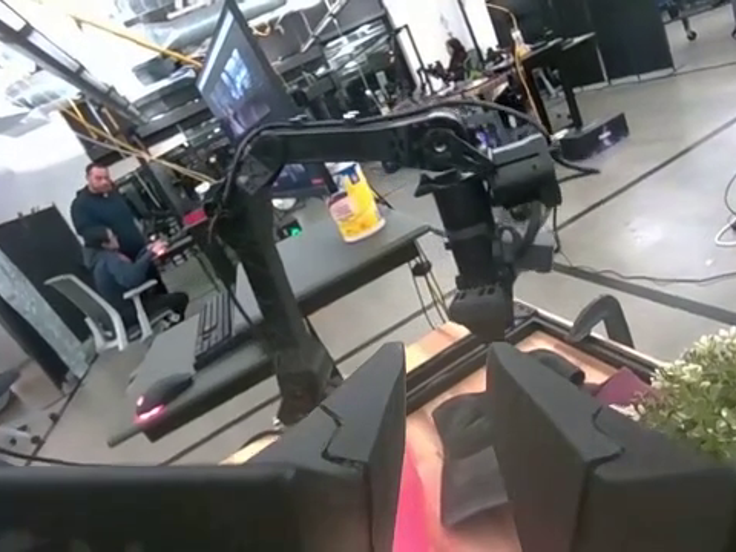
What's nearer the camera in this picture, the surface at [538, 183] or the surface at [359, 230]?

the surface at [538, 183]

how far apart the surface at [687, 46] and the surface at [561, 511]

approx. 653.2 centimetres

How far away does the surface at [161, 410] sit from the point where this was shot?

approx. 103.8 centimetres

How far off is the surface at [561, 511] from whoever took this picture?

approx. 6.7 centimetres

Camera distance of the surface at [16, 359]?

approx. 490.9 centimetres

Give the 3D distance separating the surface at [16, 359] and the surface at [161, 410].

approx. 486.6 centimetres

